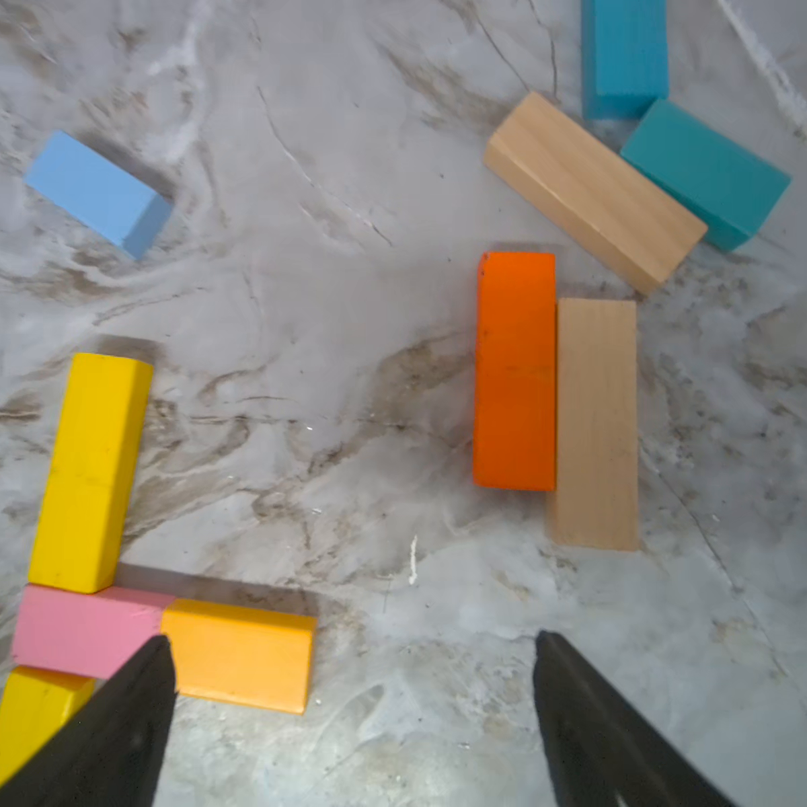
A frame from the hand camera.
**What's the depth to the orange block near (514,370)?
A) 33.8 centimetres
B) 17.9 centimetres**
B) 17.9 centimetres

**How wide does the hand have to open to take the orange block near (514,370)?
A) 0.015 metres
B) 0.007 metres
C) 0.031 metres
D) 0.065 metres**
C) 0.031 metres

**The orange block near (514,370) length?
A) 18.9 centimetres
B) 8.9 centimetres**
B) 8.9 centimetres

